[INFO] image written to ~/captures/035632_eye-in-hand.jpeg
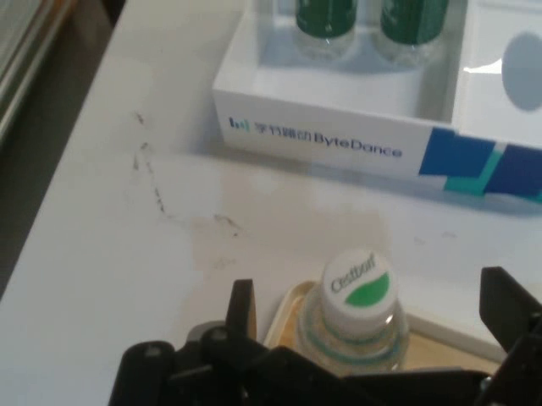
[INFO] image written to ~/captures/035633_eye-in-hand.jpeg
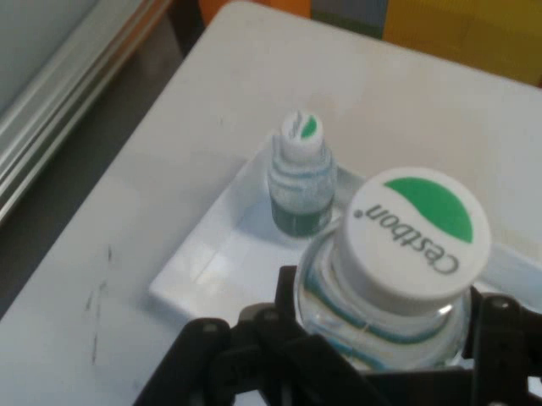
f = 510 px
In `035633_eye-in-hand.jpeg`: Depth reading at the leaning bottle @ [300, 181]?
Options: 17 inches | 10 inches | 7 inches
17 inches
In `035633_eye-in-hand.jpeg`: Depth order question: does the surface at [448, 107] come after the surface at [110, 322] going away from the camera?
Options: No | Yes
Yes
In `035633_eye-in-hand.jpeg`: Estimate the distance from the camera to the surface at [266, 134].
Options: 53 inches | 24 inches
24 inches
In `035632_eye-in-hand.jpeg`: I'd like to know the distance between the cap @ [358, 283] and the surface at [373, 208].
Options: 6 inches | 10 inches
10 inches
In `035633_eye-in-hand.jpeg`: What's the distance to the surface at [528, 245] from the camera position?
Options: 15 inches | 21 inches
21 inches
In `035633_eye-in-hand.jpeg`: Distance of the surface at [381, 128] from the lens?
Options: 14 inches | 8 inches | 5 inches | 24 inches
24 inches
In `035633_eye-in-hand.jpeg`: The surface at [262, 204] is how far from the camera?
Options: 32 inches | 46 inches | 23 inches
23 inches
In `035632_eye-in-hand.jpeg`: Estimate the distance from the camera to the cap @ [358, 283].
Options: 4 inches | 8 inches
8 inches
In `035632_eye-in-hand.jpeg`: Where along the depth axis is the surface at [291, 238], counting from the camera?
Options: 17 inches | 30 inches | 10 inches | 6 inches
17 inches
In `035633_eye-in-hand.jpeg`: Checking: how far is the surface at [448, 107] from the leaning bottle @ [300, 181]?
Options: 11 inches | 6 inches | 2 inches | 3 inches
11 inches
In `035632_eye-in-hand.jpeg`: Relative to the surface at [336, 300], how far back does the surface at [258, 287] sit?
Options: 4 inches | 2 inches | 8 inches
8 inches
